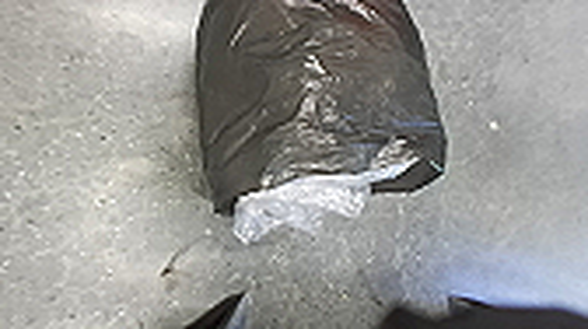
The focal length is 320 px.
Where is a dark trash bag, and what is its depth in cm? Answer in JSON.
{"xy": [316, 103], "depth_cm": 26.7}
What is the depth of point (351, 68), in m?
0.289
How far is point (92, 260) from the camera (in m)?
0.426
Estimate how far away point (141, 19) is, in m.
0.444
